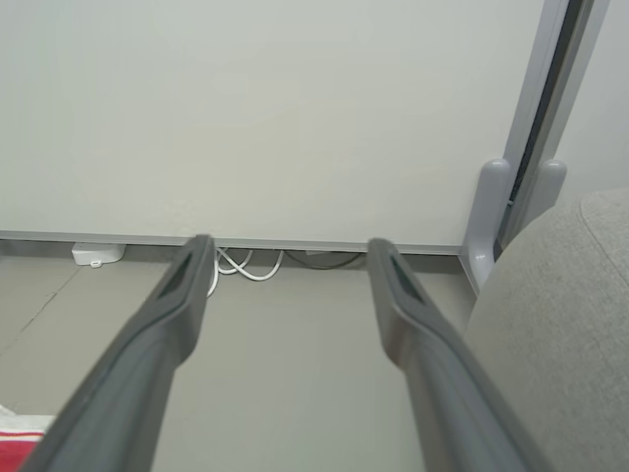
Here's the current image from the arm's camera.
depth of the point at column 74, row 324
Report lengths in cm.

63.5cm

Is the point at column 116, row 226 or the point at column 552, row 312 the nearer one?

the point at column 552, row 312

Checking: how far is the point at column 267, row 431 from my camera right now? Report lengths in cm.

49.8cm

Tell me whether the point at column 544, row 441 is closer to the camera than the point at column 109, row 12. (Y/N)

Y

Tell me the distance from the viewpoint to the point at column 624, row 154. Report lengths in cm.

56.7cm

